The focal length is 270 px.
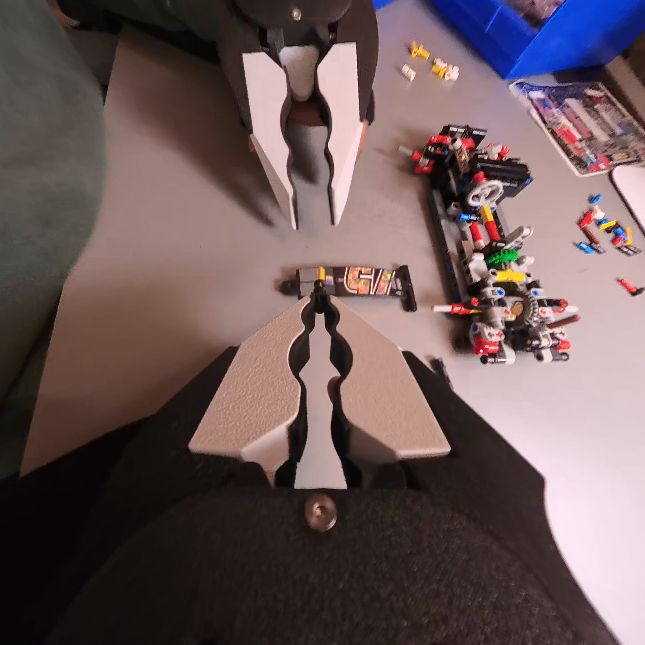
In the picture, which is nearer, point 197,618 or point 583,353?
point 197,618

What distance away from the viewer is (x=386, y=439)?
6.6 cm

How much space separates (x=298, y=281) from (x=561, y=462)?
9.07 inches

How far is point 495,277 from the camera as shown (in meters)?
0.21

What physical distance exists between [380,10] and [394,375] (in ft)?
1.74

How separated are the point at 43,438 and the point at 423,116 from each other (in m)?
0.43

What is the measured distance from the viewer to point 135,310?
175mm

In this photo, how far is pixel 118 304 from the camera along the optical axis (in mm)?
175

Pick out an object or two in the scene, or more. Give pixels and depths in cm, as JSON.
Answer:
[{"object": "black-and-yellow pin", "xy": [320, 277], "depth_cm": 15.7}, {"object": "booklet", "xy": [586, 129], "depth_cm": 36.6}, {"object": "blue bin", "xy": [544, 31], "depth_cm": 31.4}]

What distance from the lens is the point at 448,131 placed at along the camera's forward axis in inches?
10.00

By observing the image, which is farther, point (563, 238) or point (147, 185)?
point (563, 238)

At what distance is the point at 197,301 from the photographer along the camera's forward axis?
0.608 feet

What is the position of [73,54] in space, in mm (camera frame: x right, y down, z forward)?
(-185, -199, 201)

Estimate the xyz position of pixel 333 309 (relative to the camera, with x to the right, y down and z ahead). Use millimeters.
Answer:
(5, -6, 120)

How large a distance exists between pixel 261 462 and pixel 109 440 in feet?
0.40

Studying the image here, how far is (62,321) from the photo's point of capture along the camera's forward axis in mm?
165

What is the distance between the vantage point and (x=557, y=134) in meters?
0.35

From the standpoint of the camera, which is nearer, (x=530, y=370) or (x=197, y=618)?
(x=197, y=618)
